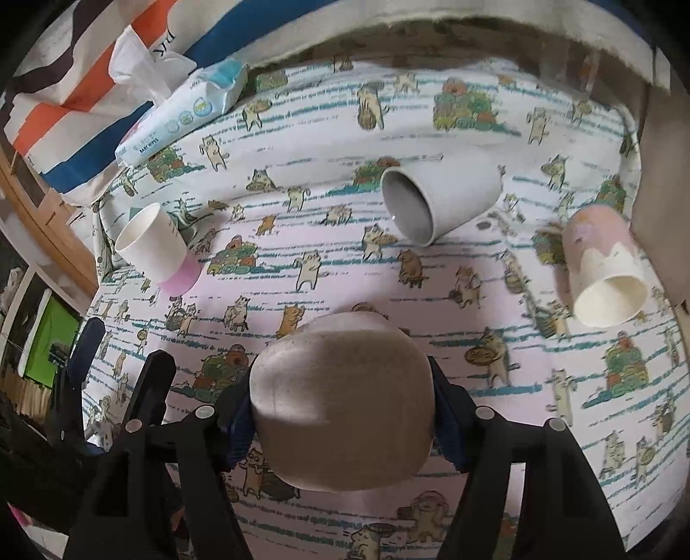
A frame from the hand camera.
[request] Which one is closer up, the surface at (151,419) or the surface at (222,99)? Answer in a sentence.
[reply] Between the surface at (151,419) and the surface at (222,99), the lens is nearest to the surface at (151,419).
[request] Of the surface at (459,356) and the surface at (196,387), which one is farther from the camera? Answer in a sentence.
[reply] Seen from the camera, of the surface at (196,387) and the surface at (459,356) the further one is the surface at (196,387).
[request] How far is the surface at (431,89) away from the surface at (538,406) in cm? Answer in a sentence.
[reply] distance from the surface at (431,89) to the surface at (538,406) is roughly 30.3 cm
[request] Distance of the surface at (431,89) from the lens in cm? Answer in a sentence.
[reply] The surface at (431,89) appears at a camera distance of 20.1 cm.
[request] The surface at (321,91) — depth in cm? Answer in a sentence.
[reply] Along the camera's viewing axis, the surface at (321,91) is 21.9 cm out.
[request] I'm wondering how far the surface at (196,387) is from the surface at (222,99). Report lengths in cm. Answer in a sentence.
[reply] Measured point to point, the surface at (222,99) and the surface at (196,387) are 31.5 cm apart.
